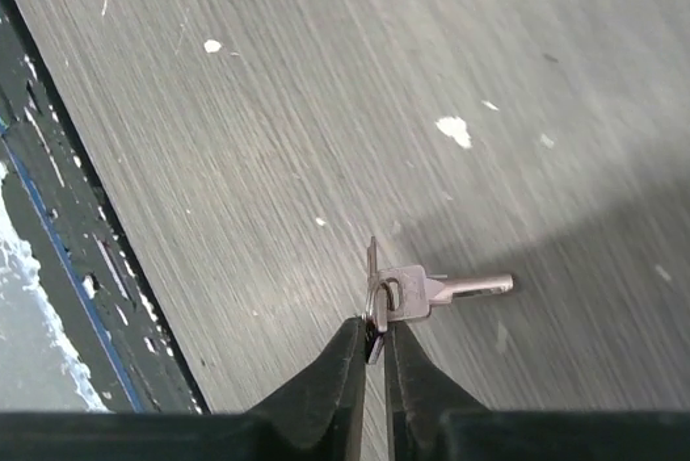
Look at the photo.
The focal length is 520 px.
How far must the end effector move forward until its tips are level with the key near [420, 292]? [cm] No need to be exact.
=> 1cm.
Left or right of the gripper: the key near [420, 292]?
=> Right.
